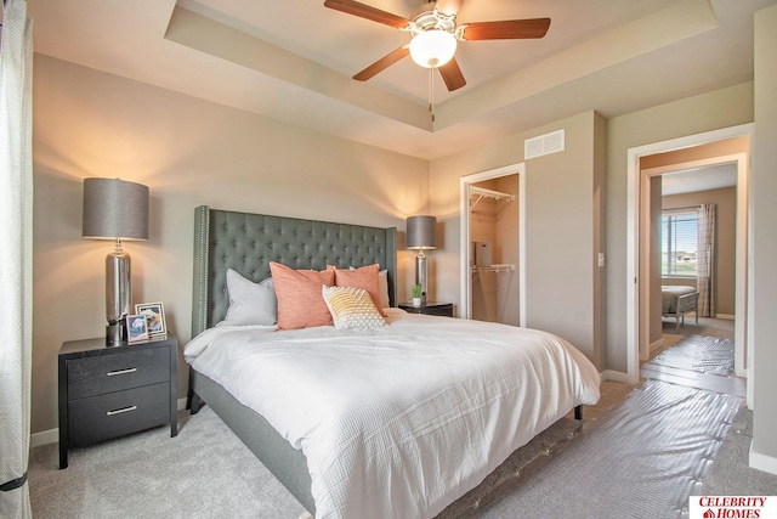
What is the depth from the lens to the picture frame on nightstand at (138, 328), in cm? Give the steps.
Edge pixels: (137, 314), (137, 342)
True size across the line of sight ~ 18.0 cm
Size in the image = 342 - 314 = 28 px
Focal length ~ 350 px
Distance from the camera = focal length * true size / size in the image = 350 * 18.0 / 28 = 225.0 cm
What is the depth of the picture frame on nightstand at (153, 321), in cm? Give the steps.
Edge pixels: (146, 303), (150, 337)
True size across the line of sight ~ 24.7 cm
Size in the image = sqrt((150 - 146)**2 + (337 - 303)**2) = 34 px
Distance from the camera = focal length * true size / size in the image = 350 * 24.7 / 34 = 254.3 cm
